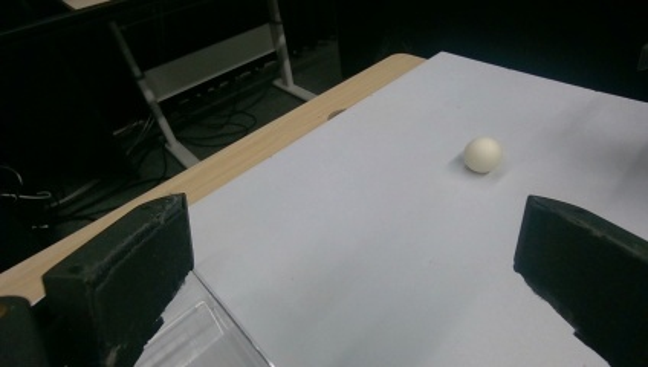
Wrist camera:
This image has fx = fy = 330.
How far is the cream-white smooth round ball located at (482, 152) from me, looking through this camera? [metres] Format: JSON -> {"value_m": 0.36}
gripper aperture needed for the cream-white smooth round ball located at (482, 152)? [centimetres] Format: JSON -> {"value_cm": 4}
